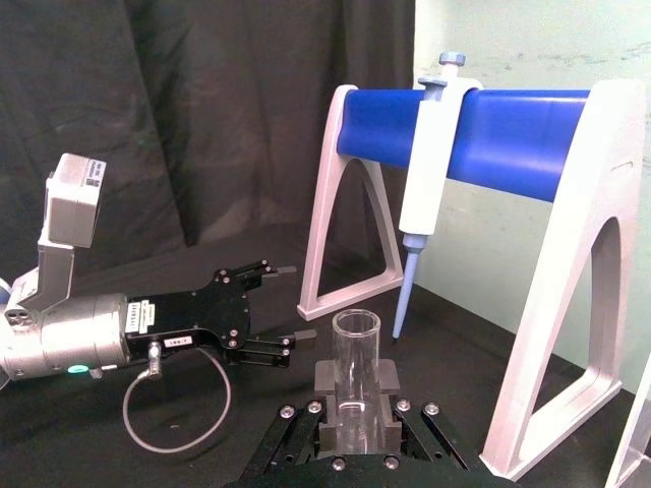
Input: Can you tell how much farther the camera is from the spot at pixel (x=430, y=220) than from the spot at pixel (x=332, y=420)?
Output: The distance from the camera to the spot at pixel (x=430, y=220) minus the distance to the spot at pixel (x=332, y=420) comes out to 18 cm.
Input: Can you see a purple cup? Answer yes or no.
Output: No
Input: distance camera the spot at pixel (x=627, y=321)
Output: The distance between the lens and the spot at pixel (x=627, y=321) is 63 cm.
